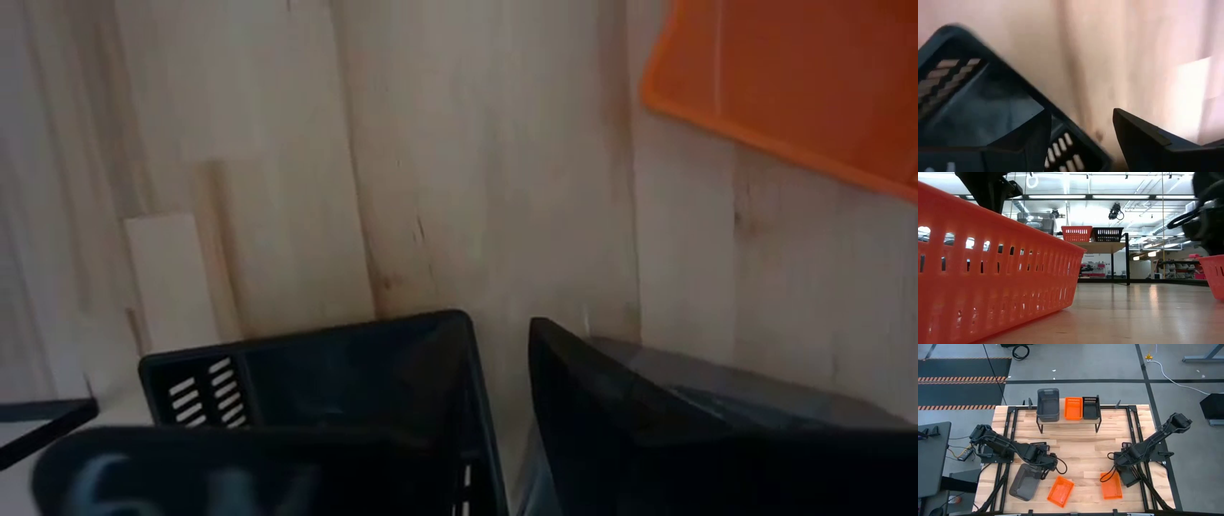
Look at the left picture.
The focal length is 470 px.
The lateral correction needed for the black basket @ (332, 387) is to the left.
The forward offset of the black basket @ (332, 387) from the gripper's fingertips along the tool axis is 0.124 metres.
